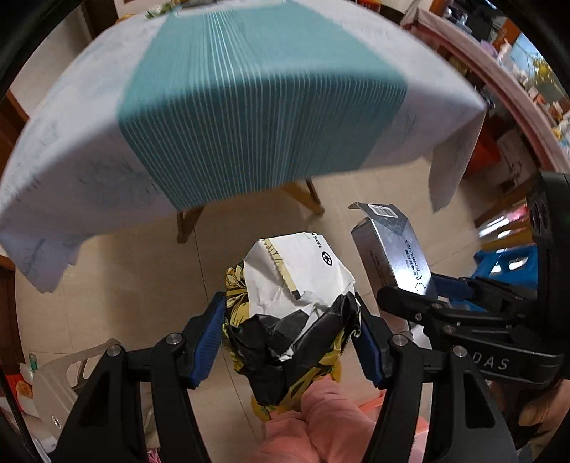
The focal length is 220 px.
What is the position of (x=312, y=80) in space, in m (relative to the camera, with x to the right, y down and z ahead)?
(0.021, -0.118, 0.129)

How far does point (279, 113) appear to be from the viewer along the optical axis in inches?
5.93

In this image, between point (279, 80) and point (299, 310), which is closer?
point (299, 310)

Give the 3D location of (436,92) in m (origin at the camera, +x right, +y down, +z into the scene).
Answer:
(0.164, -0.161, 0.151)

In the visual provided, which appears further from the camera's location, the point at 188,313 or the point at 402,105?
the point at 188,313

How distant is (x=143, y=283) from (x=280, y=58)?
0.805 m

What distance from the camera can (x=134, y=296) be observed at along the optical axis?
2.148 ft

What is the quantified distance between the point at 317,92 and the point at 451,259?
3.364ft

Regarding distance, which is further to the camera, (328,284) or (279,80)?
(279,80)

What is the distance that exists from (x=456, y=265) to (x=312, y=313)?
3.507 feet

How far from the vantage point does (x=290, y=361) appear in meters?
0.081

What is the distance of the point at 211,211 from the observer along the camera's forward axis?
765 millimetres

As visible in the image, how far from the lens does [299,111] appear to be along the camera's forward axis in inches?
6.08

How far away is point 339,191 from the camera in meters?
0.829

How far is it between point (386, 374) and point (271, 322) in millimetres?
52

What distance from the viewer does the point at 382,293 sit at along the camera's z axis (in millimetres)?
135

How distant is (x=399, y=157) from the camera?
269 mm

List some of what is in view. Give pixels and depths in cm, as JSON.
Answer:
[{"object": "cloth-draped table", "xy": [249, 107], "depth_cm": 13.7}, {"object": "crumpled wrapper", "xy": [296, 296], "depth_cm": 9.4}]
